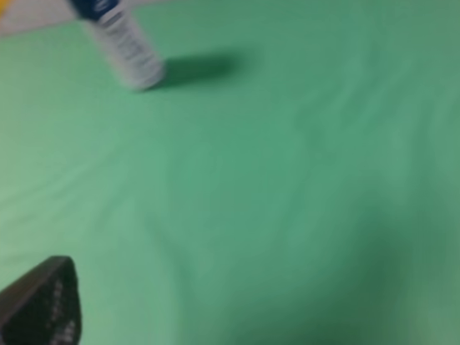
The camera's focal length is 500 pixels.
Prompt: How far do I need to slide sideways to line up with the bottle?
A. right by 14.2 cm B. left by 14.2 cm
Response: B. left by 14.2 cm

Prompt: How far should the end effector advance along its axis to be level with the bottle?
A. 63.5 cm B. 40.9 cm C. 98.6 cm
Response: B. 40.9 cm

